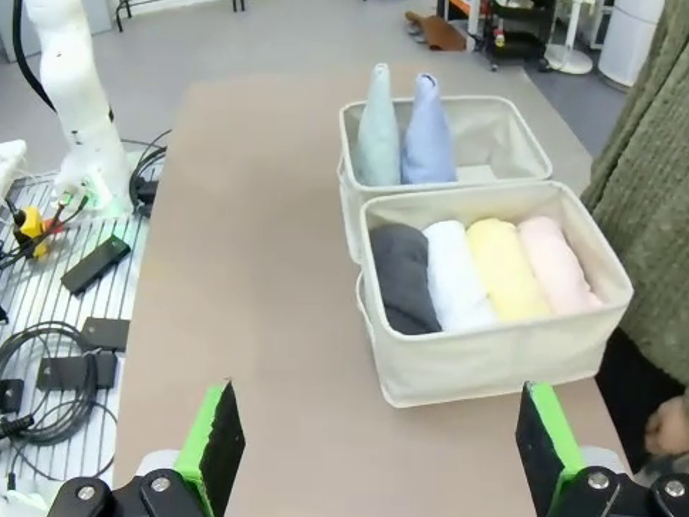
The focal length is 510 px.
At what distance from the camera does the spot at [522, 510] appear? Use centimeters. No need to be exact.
49 cm
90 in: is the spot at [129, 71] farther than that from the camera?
Yes
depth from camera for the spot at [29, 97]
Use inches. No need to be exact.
123 in
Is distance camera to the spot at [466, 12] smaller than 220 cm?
No
